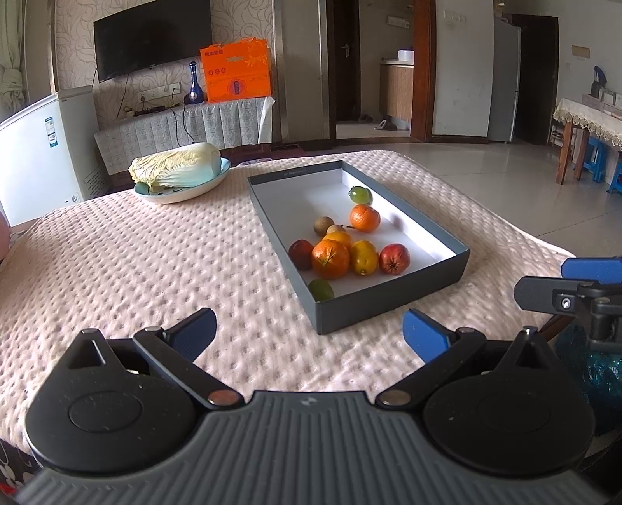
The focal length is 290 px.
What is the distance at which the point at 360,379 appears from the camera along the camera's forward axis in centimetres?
19.3

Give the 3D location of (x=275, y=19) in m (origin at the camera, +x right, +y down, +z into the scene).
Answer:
(-0.252, -1.630, 1.640)

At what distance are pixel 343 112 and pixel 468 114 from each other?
1.510 m

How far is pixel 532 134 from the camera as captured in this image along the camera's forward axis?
2.883 metres

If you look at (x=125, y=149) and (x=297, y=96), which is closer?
(x=125, y=149)

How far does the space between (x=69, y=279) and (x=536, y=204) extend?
90.00 inches

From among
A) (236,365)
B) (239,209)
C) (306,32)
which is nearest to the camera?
(236,365)

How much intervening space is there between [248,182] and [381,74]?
3448 millimetres

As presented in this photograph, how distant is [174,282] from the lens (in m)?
0.309

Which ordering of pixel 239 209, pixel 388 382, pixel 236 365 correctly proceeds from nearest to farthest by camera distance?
pixel 388 382, pixel 236 365, pixel 239 209

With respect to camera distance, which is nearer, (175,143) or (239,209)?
(239,209)

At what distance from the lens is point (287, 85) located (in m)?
1.942

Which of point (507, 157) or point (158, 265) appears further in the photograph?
point (507, 157)

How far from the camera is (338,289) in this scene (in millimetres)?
285

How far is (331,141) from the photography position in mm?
2276

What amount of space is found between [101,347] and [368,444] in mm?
83

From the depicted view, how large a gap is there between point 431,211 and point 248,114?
60.45 inches

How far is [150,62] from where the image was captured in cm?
154.4

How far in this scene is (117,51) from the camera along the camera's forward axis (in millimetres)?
1393

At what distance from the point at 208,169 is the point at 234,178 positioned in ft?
0.238

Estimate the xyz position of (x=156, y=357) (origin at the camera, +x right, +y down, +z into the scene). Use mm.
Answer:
(-45, 33, 72)

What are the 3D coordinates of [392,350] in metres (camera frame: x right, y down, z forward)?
(0.066, 0.086, 0.218)

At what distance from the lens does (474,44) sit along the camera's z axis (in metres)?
1.984
